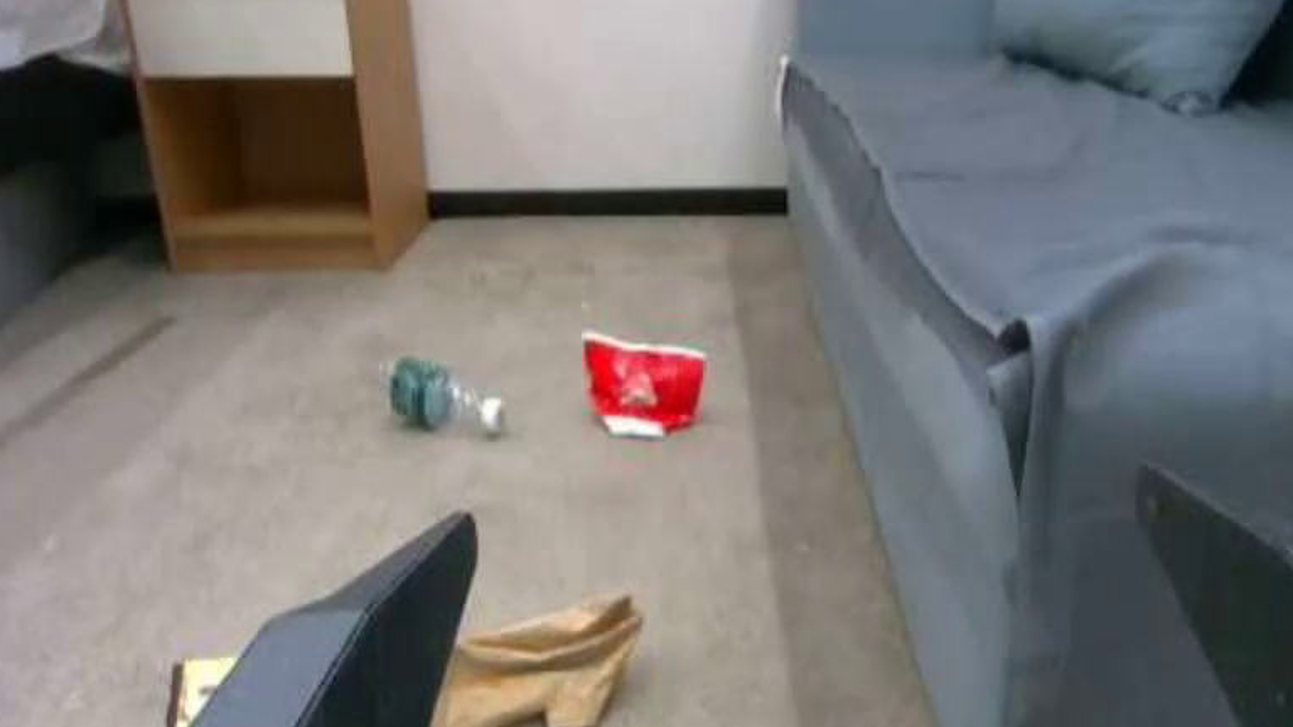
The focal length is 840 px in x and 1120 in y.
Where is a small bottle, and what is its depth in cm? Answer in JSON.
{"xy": [425, 397], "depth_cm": 106.1}
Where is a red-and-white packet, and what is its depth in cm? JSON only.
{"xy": [644, 383], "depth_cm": 108.1}
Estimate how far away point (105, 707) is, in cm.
68.5
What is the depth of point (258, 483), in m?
0.977
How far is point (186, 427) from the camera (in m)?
1.081
